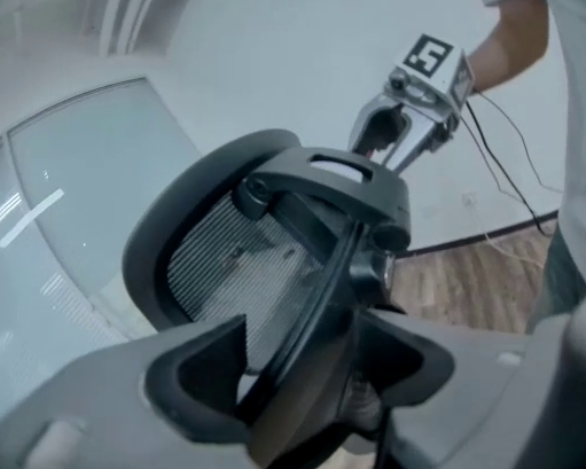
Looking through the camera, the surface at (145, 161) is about 0.811 m away.
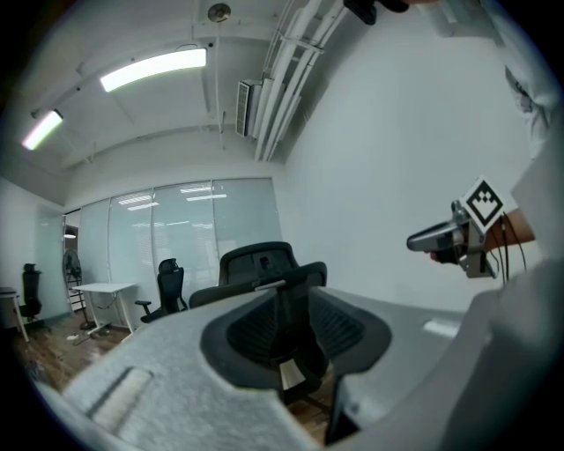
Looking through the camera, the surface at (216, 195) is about 2.024 m away.
